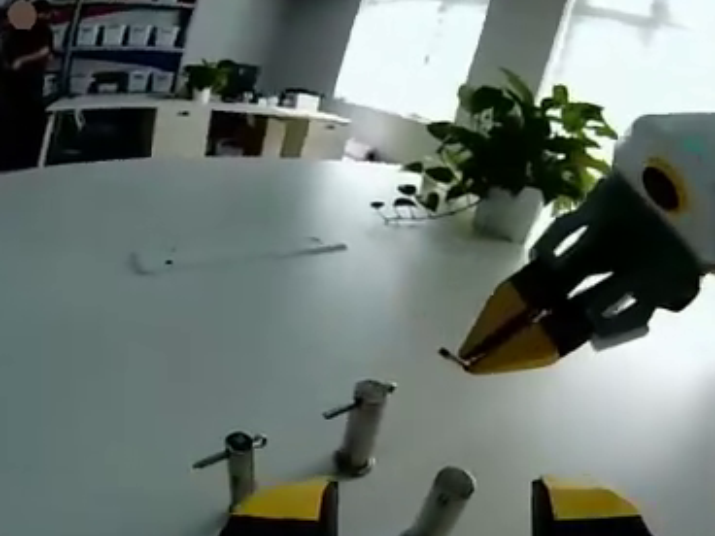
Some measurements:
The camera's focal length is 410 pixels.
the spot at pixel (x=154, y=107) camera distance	249.4 centimeters.
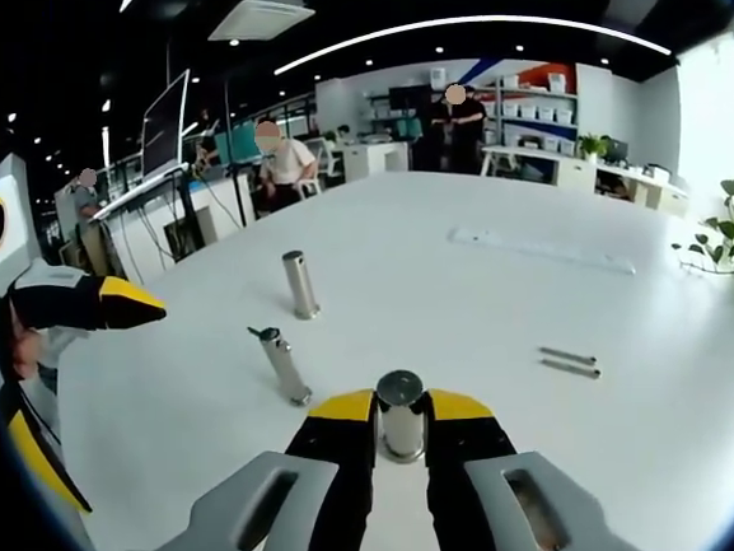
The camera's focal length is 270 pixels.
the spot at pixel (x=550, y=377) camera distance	15.6 centimeters.
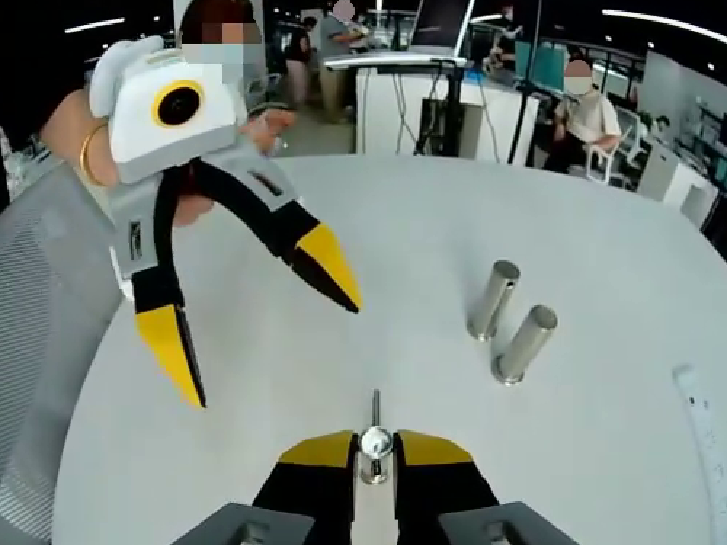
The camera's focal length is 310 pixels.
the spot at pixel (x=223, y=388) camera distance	19.0 centimeters.
